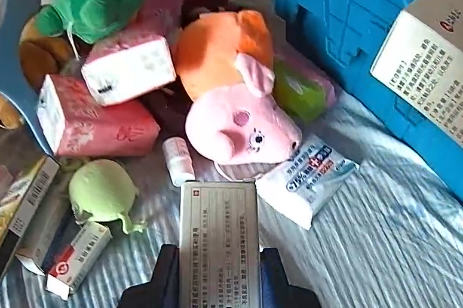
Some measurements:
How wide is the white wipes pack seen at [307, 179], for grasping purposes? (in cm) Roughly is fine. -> 6 cm.
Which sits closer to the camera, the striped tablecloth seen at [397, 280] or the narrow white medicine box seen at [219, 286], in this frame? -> The narrow white medicine box.
